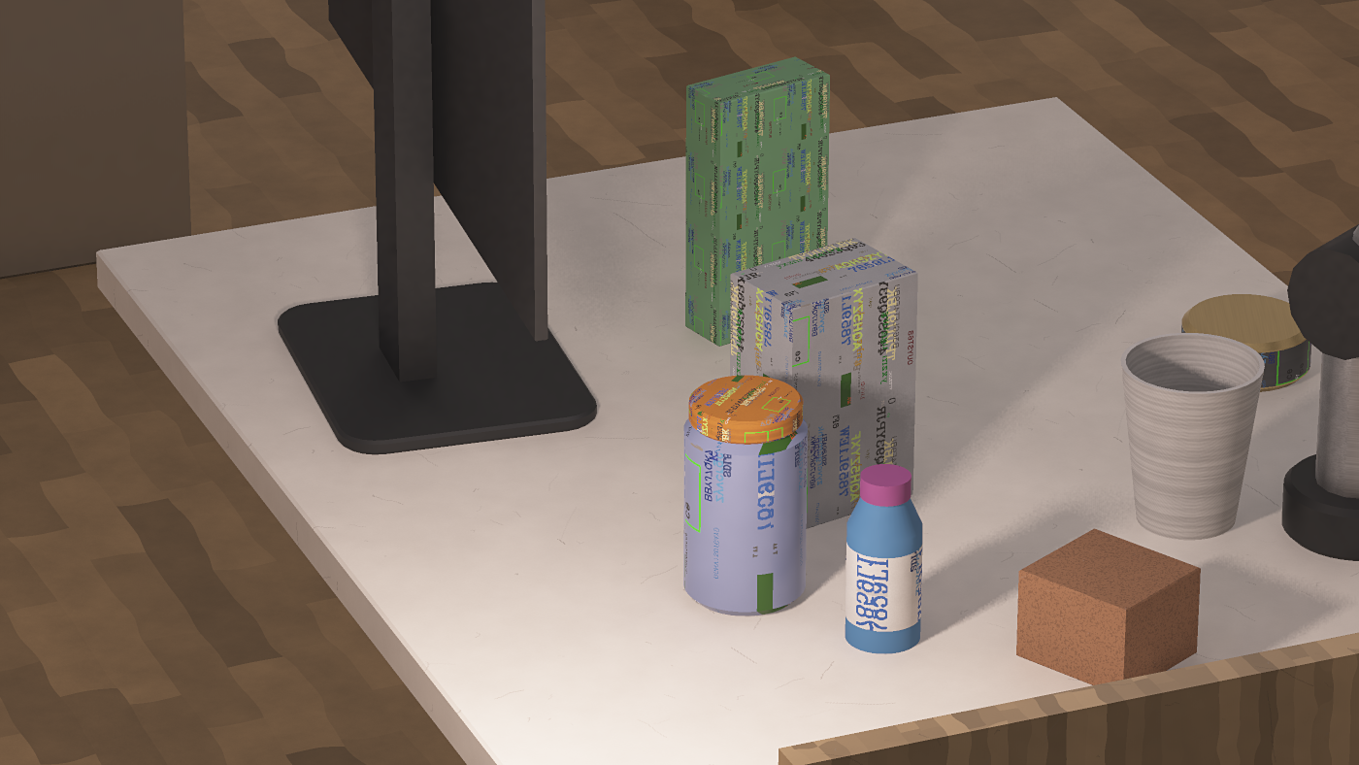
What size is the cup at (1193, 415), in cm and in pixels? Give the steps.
Real size ≈ 12.9 cm
Opposite edges: (1193, 333), (1193, 539)
Size in the image = 539 - 333 = 206 px
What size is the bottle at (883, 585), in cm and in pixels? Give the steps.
Real size ≈ 11.4 cm
Opposite edges: (882, 653), (886, 464)
Size in the image = √((886 - 882)² + (653 - 464)²) = 189 px
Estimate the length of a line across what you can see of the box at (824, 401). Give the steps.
Real size ≈ 17.0 cm
Opposite edges: (824, 247), (824, 522)
Size in the image = 522 - 247 = 275 px
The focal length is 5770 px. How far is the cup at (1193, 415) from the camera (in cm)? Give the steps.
Distance = focal length × real size / size in the image = 5770 × 12.9 / 206 = 361.3 cm
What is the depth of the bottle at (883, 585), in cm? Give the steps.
Distance = focal length × real size / size in the image = 5770 × 11.4 / 189 = 348.0 cm
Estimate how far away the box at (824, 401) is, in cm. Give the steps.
Distance = focal length × real size / size in the image = 5770 × 17.0 / 275 = 356.7 cm
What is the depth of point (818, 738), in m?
3.321
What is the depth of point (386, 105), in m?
3.664
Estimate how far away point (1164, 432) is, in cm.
351.2
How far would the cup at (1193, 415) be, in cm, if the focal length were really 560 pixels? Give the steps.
Distance = focal length × real size / size in the image = 560 × 12.9 / 206 = 35.1 cm
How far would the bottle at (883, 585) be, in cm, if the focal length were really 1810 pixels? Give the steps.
Distance = focal length × real size / size in the image = 1810 × 11.4 / 189 = 109.2 cm
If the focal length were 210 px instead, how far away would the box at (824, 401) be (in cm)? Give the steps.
Distance = focal length × real size / size in the image = 210 × 17.0 / 275 = 13.0 cm
